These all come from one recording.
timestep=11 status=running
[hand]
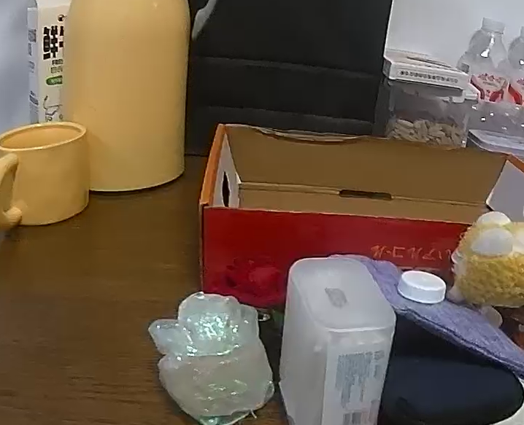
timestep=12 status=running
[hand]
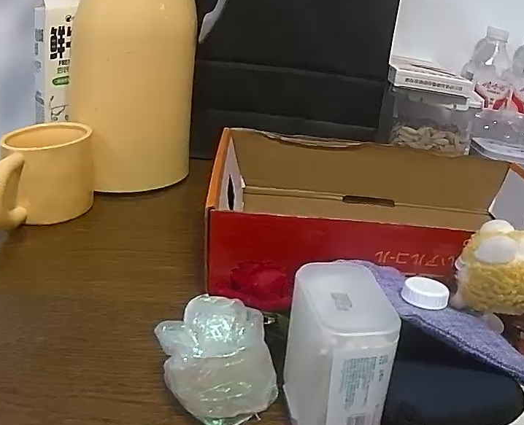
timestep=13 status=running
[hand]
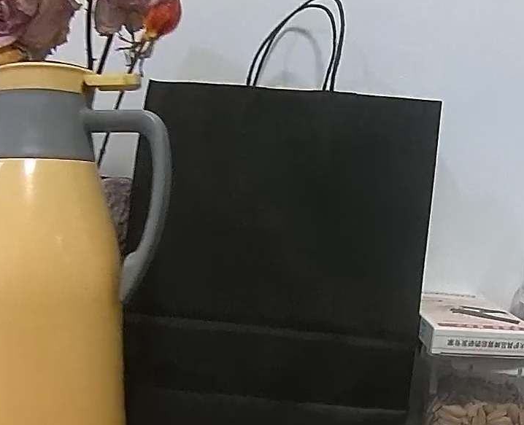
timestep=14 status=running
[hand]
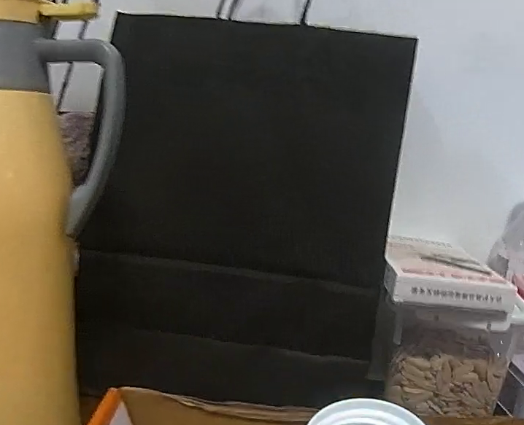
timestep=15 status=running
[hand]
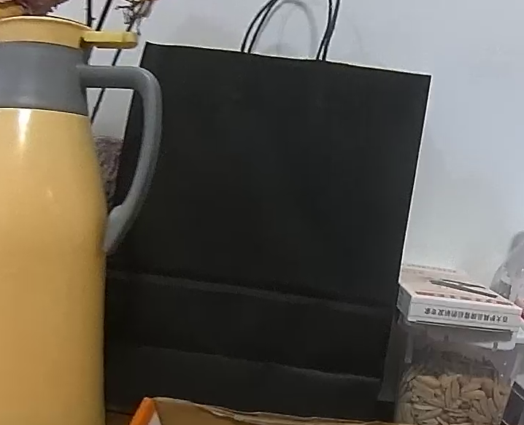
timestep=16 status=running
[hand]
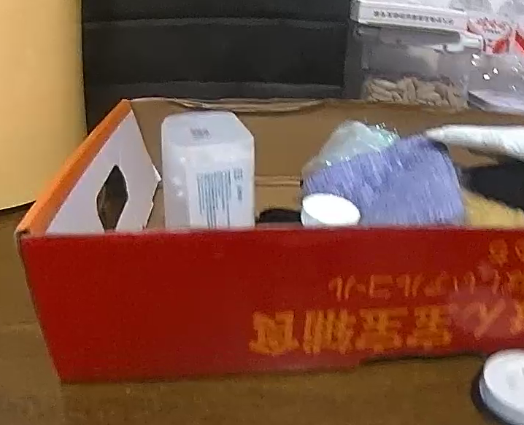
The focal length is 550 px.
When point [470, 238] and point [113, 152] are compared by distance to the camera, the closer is point [470, 238].
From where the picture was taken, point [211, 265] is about 19.7cm away.
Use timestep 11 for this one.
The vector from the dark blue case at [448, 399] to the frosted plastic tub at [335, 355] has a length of 6.3cm.
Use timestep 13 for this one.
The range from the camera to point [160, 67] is 56.6cm.
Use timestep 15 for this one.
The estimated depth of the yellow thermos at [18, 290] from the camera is 32.3cm.
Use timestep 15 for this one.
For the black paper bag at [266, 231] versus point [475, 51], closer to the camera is the black paper bag at [266, 231].
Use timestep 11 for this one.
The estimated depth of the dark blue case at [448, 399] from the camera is 23.6cm.
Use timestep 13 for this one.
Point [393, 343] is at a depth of 43.1cm.
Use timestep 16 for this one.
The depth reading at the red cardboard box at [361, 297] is 20.7cm.
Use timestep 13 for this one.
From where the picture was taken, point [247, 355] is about 45.0cm away.
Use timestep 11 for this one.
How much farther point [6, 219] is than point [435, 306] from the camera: 15.0cm.
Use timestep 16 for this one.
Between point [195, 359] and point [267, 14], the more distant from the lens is point [267, 14].
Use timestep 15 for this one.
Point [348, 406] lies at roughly 45.0cm from the camera.
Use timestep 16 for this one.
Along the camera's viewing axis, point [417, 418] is 19.8cm out.
